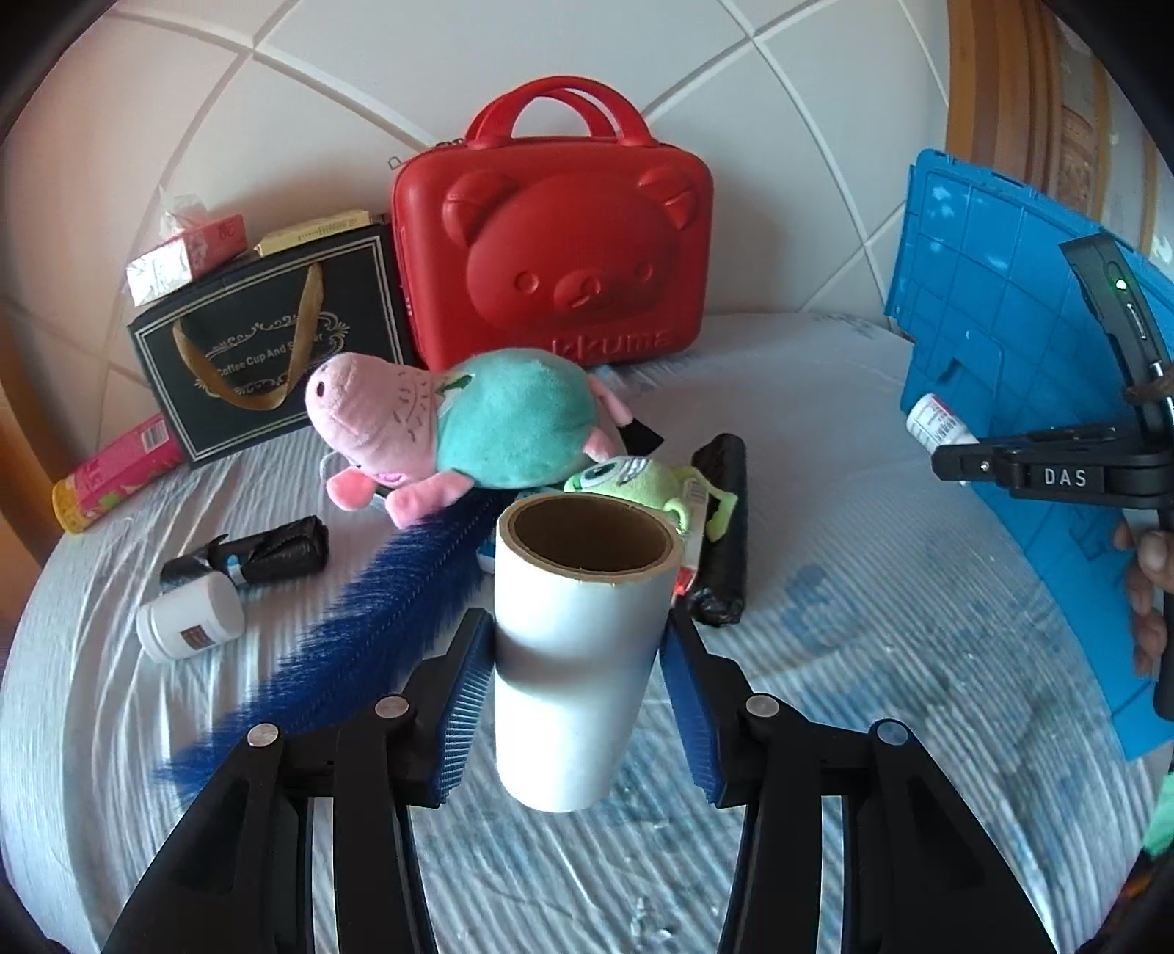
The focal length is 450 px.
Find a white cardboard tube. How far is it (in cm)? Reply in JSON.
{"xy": [596, 548], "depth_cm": 12.6}
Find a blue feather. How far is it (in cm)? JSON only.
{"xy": [389, 614], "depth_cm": 23.7}
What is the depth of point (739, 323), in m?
0.581
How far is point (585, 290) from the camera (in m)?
0.356
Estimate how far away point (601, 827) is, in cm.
17.6
